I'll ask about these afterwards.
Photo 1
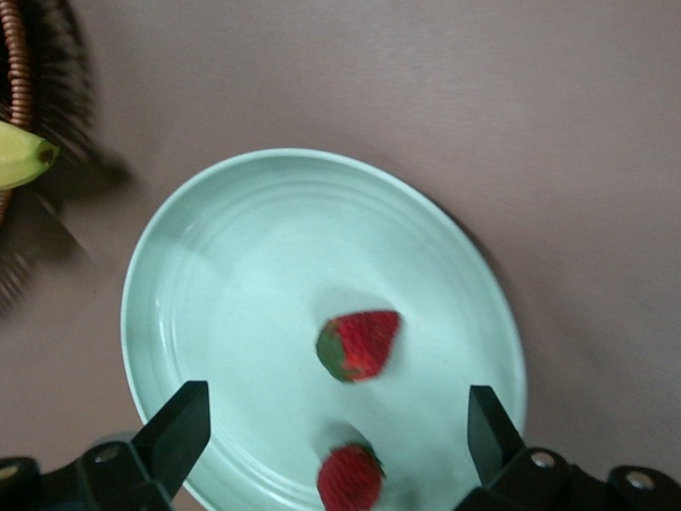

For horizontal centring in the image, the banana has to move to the right.
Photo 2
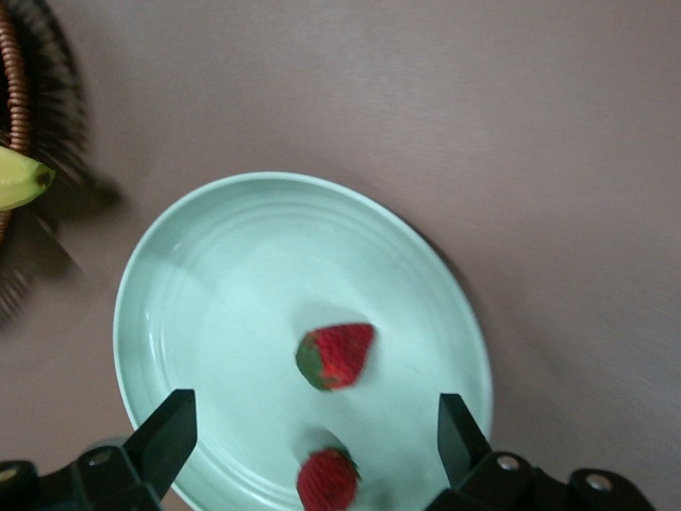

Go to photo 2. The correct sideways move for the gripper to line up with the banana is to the left.
